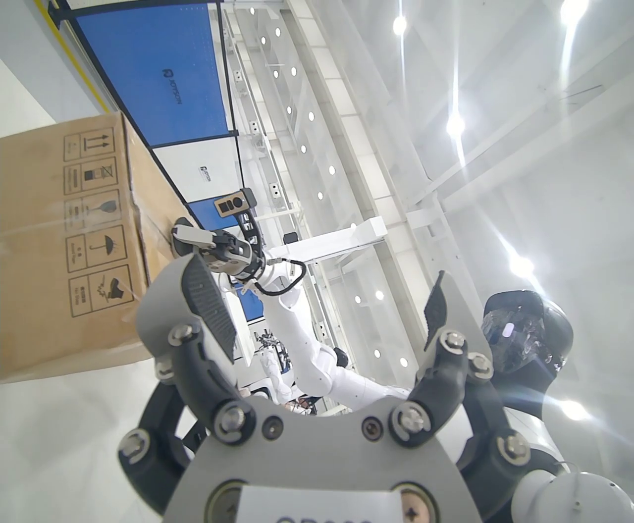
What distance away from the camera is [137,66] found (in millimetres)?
1889

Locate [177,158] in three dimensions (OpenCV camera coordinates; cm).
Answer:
(-190.5, -134.1, 300.0)

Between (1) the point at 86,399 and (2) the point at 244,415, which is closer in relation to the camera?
(2) the point at 244,415

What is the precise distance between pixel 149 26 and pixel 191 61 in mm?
380

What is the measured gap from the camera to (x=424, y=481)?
47mm

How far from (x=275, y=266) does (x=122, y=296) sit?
0.252 meters

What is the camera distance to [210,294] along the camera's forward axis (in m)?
0.104

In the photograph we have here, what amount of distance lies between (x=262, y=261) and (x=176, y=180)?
12.406 ft

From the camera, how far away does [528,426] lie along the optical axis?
1.240 feet

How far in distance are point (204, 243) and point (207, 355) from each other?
0.279 meters

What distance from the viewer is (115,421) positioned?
323mm

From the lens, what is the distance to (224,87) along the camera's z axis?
7.614 feet

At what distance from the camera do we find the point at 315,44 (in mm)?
5917

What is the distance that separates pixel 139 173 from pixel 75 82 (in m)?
2.488

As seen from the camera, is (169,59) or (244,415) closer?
(244,415)

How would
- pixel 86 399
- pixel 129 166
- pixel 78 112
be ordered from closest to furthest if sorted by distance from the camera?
1. pixel 129 166
2. pixel 86 399
3. pixel 78 112

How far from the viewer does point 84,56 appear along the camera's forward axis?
1.686m

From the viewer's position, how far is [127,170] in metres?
0.228

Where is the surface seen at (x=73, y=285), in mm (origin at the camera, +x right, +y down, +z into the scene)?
(-210, 20, 187)

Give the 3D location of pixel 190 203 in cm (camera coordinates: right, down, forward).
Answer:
(-228.1, -98.6, 399.8)

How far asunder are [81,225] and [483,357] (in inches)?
12.09

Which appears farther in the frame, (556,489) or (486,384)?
(556,489)

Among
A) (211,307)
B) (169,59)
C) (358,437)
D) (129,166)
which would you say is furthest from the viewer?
(169,59)
